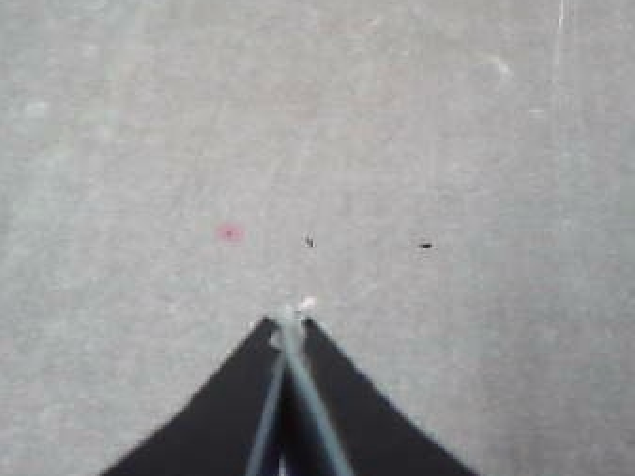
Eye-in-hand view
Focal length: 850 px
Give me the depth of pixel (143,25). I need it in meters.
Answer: 0.453 m
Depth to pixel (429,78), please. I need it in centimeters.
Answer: 43.8 cm
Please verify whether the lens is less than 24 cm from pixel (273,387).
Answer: yep
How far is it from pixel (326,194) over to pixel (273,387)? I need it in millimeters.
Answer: 292 mm
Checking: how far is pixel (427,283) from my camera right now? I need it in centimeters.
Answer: 37.3 cm
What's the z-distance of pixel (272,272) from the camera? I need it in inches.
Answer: 14.7 in
